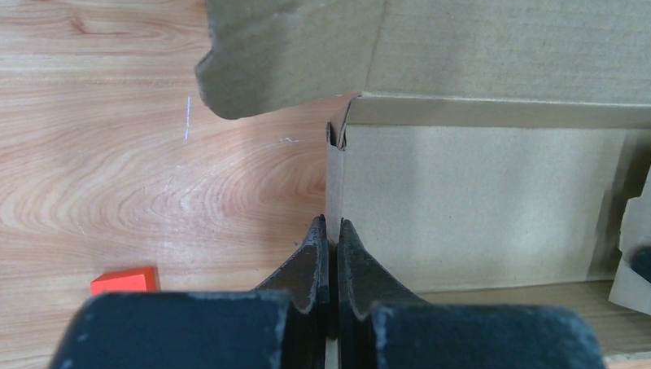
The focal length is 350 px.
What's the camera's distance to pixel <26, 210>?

about 6.9 inches

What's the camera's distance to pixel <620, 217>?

about 7.3 inches

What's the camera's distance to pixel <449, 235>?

about 6.9 inches

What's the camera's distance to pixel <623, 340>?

about 6.2 inches

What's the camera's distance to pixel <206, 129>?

about 7.4 inches

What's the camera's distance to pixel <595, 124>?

about 6.4 inches

